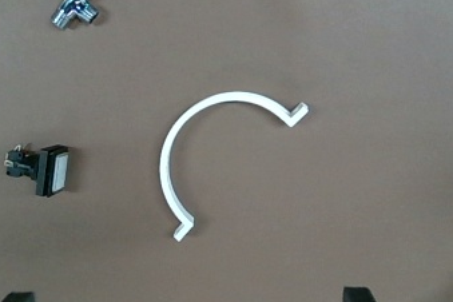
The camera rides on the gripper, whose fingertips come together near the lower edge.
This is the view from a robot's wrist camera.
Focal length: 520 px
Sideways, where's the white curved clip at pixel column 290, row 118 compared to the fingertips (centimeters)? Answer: 7.8 cm right
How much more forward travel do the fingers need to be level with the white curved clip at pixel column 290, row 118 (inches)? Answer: approx. 15.0 in
